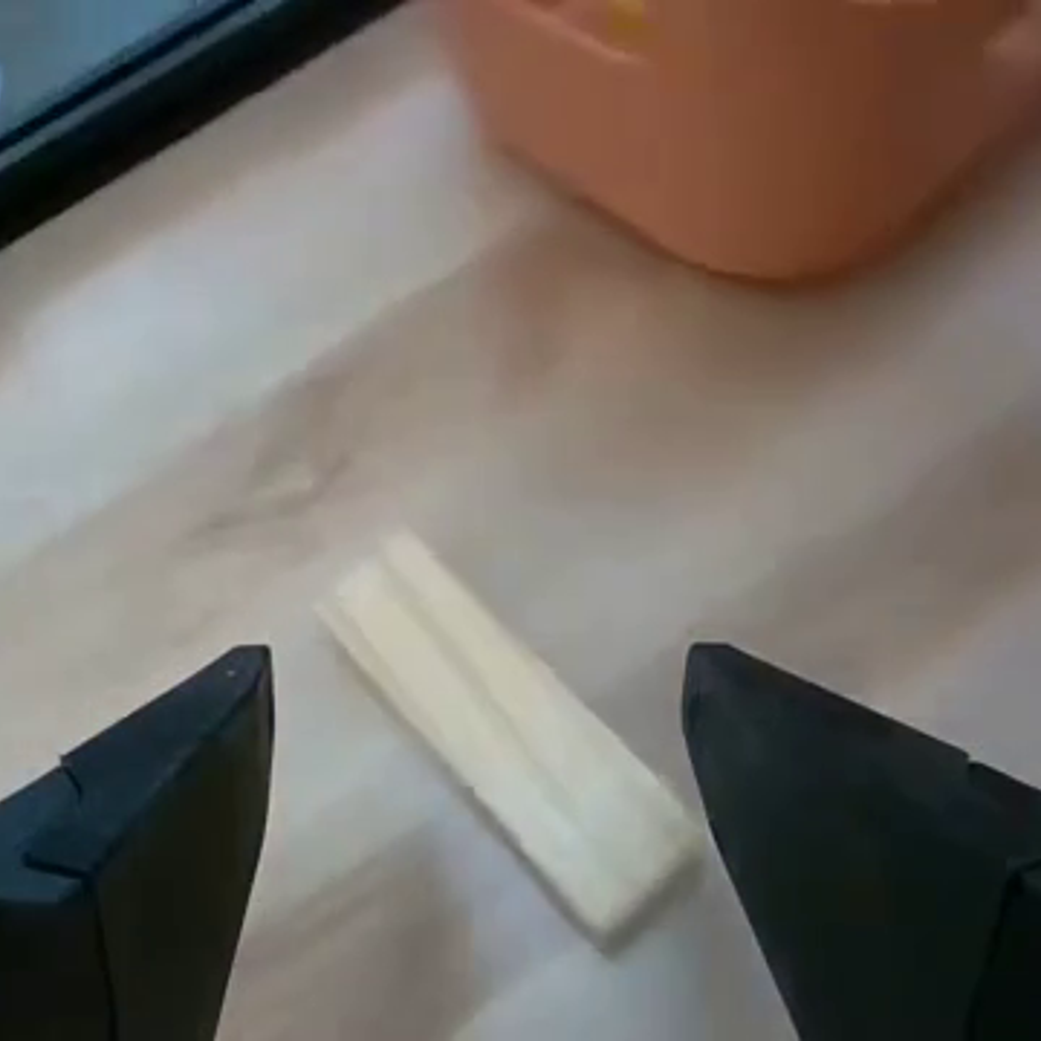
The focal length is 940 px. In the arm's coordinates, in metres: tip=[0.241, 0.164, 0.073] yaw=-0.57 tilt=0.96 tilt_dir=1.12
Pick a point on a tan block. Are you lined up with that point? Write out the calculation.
Tan block: at (513, 735)
Spot straight below the gripper: (507, 832)
Error right in the picture ≈ 0.002 m
Error up in the picture ≈ 0.015 m
Picture right, in the arm's axes = (cos(yaw), sin(yaw)) = (cos(-0.57), sin(-0.57)) = (0.842, -0.540)
Picture up, in the arm's axes = (-sin(yaw), cos(yaw)) = (0.540, 0.842)
Move = error right * picture right + error up * picture up = 0.002 * (0.842, -0.540) + 0.015 * (0.540, 0.842) = (0.010, 0.012) m
New position = tip + move = (0.241, 0.164) + (0.010, 0.012) = (0.251, 0.176) m
Length of the move = sqrt(0.010^2 + 0.012^2) = 0.016 m
Lined up (within 0.02 m)? 0.016 < 0.02, so yes
